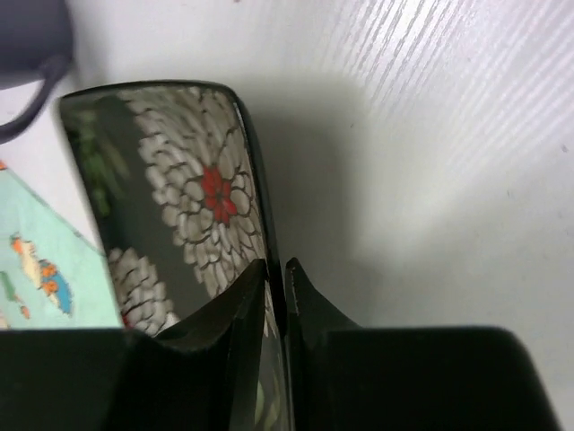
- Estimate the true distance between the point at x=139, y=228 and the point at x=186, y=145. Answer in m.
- About 0.072m.
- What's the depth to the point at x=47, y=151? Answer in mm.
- The camera is 306mm from the point at x=47, y=151.
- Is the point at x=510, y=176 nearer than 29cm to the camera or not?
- Yes
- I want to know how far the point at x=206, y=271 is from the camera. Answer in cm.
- That's 19.8cm.
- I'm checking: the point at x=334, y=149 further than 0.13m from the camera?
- Yes
